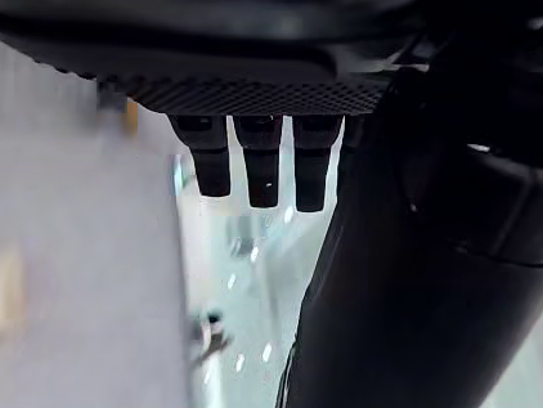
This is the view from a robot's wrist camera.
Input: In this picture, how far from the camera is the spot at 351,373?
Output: 62 millimetres.
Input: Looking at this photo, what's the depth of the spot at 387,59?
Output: 50 millimetres.
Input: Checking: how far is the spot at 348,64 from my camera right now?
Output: 51 millimetres.
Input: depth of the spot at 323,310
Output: 61 millimetres.
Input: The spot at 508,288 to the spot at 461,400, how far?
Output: 24 millimetres.
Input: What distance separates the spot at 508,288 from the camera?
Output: 45 millimetres.
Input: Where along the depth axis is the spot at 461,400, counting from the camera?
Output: 57 millimetres.
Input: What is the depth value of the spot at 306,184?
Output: 156 millimetres.
